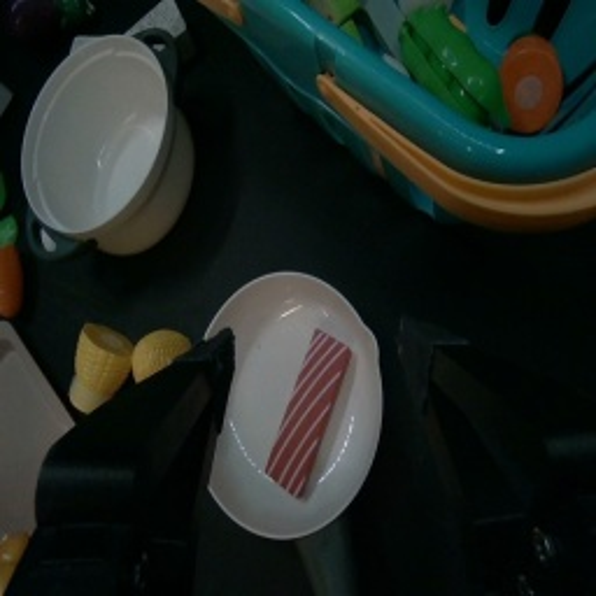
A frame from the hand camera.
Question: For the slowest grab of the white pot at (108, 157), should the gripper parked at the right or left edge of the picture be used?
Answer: right

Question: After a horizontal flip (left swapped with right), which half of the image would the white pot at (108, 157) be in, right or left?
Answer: right

